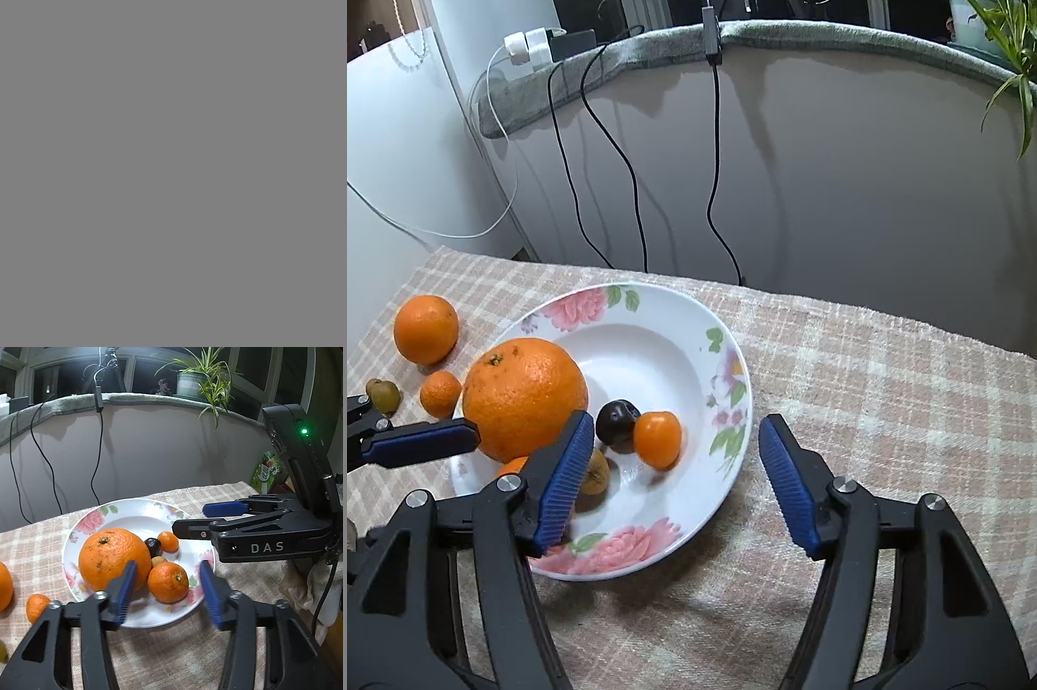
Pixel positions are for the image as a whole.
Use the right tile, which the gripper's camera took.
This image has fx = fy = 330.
The breadth of the dark round fruit at column 617, row 422 is about 2 centimetres.
The tiny orange fruit at column 658, row 438 sits 15 centimetres from the camera.
